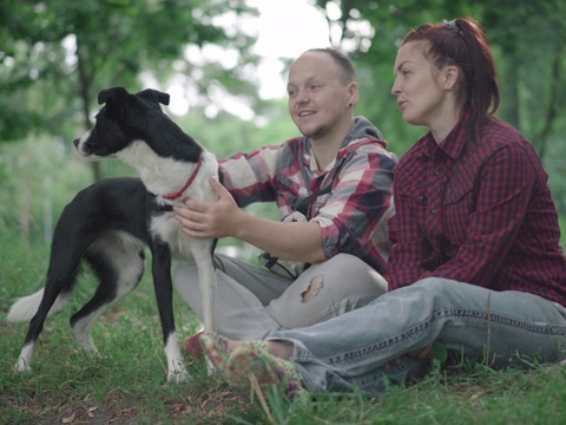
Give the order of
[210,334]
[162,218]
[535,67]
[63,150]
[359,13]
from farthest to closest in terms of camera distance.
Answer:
1. [63,150]
2. [535,67]
3. [359,13]
4. [162,218]
5. [210,334]

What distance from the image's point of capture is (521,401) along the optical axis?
102 inches

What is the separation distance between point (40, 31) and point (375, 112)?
7.31 metres

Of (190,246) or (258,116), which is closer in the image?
(190,246)

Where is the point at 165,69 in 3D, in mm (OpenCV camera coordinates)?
(-2366, -2891, 15452)

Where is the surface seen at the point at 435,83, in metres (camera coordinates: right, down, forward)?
(0.65, -0.55, 3.23)

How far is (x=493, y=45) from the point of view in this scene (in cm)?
1001

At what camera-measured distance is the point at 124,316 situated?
498 cm

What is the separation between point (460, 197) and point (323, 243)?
2.16 ft

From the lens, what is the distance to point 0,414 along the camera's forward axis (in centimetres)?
325

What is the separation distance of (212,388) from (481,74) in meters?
1.72

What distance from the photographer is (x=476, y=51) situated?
3205 millimetres

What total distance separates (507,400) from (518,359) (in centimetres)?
48

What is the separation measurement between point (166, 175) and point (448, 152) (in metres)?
1.23

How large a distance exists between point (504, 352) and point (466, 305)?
338 millimetres

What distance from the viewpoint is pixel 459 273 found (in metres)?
2.99

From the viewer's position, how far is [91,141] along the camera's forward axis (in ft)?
11.4

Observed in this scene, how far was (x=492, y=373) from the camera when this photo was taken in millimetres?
2986

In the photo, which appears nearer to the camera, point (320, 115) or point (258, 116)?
point (320, 115)

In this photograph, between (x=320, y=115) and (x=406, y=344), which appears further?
(x=320, y=115)

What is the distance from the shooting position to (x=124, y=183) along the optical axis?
371cm

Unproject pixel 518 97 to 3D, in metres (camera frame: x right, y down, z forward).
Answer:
(3.77, -1.84, 12.21)

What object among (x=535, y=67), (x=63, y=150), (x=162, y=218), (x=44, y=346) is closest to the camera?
(x=162, y=218)
